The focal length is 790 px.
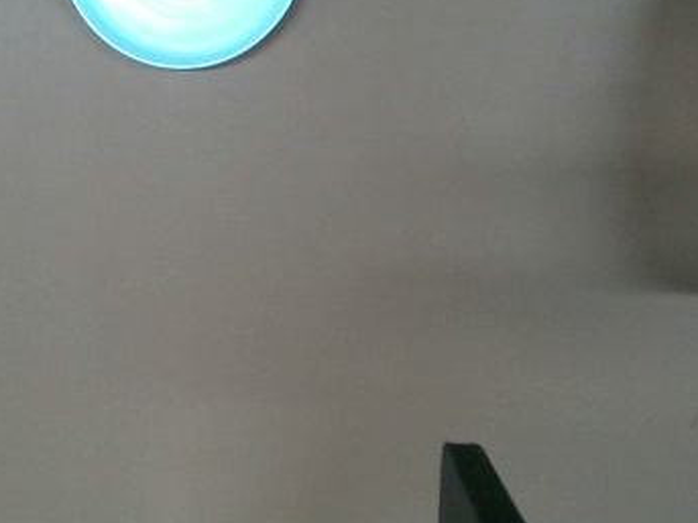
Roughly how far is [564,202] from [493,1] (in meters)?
0.163

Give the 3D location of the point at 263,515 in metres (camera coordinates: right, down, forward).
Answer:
(-0.074, 0.213, 0.681)

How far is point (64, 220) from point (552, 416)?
423 mm

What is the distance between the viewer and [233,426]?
0.660 metres

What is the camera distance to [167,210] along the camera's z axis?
0.614 metres

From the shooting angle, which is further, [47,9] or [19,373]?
[19,373]

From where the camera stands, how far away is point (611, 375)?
66.2 centimetres

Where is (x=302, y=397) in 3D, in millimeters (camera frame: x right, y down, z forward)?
(-40, 110, 656)

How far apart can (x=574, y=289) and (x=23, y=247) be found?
440mm

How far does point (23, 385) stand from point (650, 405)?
51.0 cm

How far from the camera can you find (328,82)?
0.595 metres

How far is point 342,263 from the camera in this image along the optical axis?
0.630 meters

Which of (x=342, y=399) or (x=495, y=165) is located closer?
(x=495, y=165)

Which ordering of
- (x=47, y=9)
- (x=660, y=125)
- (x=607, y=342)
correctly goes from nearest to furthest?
(x=47, y=9)
(x=660, y=125)
(x=607, y=342)

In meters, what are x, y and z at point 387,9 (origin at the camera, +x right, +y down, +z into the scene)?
(0.029, -0.190, 0.584)

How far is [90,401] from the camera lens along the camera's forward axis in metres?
0.650

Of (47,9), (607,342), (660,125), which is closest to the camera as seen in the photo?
(47,9)

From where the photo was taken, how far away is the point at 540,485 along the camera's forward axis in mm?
683

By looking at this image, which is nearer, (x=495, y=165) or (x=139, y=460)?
(x=495, y=165)

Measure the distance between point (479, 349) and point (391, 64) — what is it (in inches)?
9.29

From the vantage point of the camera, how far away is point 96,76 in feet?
1.920

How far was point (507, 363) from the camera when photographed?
0.656m
